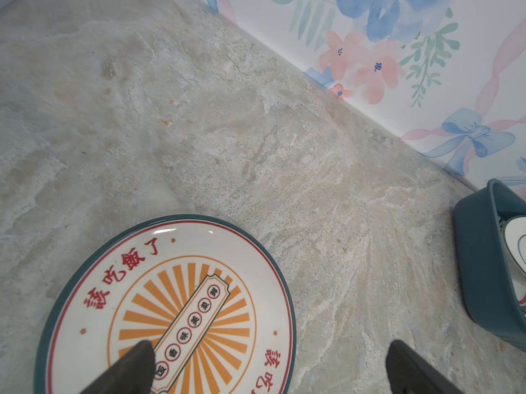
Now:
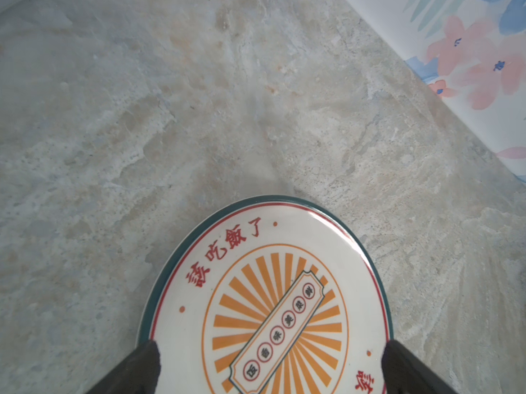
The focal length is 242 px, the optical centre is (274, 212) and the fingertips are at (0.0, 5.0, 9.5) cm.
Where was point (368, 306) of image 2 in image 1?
[271, 294]
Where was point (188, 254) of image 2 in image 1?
[82, 283]
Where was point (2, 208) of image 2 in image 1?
out of view
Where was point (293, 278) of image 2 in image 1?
[197, 284]
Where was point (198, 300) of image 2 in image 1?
[99, 321]
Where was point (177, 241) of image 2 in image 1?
[72, 273]
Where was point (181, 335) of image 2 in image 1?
[84, 354]
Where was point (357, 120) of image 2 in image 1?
[255, 134]
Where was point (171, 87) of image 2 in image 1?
[60, 138]
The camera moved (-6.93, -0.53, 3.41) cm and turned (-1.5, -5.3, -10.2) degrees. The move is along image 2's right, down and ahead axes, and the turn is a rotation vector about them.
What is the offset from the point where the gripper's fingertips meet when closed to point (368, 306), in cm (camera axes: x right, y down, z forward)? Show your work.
Match in image 1: (271, 294)
Lens distortion: small
Corrected for the turn = (271, 294) rotated by (1.5, 5.3, 10.2) degrees = (279, 287)
Parallax in x = 279 - 368 = -89 px
Pixels from centre = 279 - 274 = 5 px
Depth = (focal length * move right - pixels from centre * move ahead) / parallax = (242 * (-6.93) - 5 * 3.41) / (-89) = (-1677.06 - 17.05) / (-89) = -1694.11 / (-89) = 19.0 cm
Right of the camera ≈ 7.5 cm
Down from the camera ≈ 7.0 cm
From the fingertips = (right, down, depth) - fingertips = (7.5, 7.0, 19.0) - (0.0, 5.0, 9.5) = (7.5, 2.0, 9.5) cm
Is that point where the fingertips would close? no
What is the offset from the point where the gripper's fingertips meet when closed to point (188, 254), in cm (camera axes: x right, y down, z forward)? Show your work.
Match in image 1: (82, 283)
Lens distortion: small
Corrected for the turn = (82, 283) rotated by (1.5, 5.3, 10.2) degrees = (109, 241)
Parallax in x = 109 - 188 = -79 px
Pixels from centre = 109 - 274 = -165 px
Depth = (focal length * move right - pixels from centre * move ahead) / parallax = (242 * (-6.93) - (-165) * 3.41) / (-79) = (-1677.06 - (-562.65)) / (-79) = -1114.41 / (-79) = 14.1 cm
Right of the camera ≈ -5.1 cm
Down from the camera ≈ 2.3 cm
From the fingertips = (right, down, depth) - fingertips = (-5.1, 2.3, 14.1) - (0.0, 5.0, 9.5) = (-5.1, -2.7, 4.6) cm
Is that point where the fingertips would close? no
